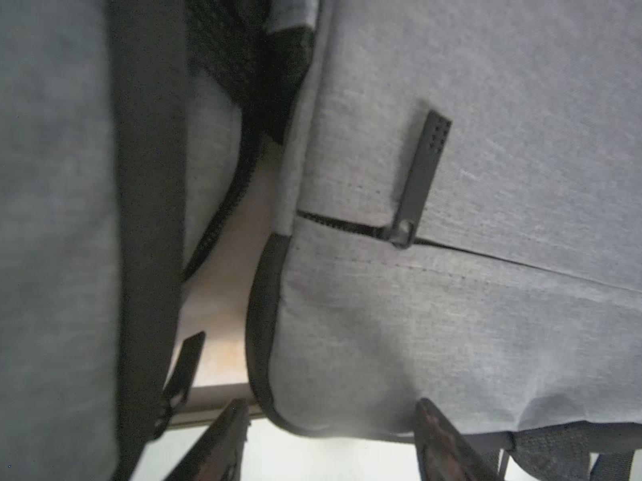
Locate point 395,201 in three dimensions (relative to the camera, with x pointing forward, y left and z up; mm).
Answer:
(83, -23, 11)

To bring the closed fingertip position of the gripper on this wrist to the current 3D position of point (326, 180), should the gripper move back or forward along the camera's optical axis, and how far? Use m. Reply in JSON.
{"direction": "back", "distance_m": 0.020}

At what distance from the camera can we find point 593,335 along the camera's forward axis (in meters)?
0.13

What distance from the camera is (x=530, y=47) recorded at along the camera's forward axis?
0.291 feet

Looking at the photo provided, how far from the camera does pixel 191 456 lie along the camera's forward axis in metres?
0.06

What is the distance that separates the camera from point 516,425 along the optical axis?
0.394ft

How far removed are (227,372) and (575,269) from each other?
15.7 centimetres

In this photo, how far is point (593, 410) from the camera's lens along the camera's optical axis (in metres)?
0.15

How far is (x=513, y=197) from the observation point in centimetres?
9.8

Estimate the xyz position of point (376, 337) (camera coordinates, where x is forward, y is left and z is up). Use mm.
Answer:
(94, -20, -32)

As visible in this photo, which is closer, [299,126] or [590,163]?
[299,126]

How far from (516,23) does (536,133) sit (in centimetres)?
3.4

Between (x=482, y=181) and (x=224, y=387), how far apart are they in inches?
4.94

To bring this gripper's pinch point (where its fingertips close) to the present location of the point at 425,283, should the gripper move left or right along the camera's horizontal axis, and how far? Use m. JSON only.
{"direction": "right", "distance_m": 0.037}

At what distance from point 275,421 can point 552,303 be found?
125 mm

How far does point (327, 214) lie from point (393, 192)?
0.073 feet

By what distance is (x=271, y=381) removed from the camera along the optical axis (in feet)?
0.29

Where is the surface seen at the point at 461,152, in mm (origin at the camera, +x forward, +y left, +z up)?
(86, -44, 26)

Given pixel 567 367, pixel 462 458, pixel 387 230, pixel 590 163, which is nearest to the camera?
pixel 462 458

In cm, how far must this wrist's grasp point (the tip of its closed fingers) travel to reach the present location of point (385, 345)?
3.0

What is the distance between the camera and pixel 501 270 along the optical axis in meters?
0.10

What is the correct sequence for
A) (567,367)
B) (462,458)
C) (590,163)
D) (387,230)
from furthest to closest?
(567,367) → (590,163) → (387,230) → (462,458)

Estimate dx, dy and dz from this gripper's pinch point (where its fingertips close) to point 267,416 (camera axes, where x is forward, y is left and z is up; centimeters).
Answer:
(0.1, 1.9, -0.6)

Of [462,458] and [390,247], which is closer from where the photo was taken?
[462,458]

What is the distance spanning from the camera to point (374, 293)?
90 mm

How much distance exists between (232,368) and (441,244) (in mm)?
96

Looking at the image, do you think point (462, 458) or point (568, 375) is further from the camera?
point (568, 375)
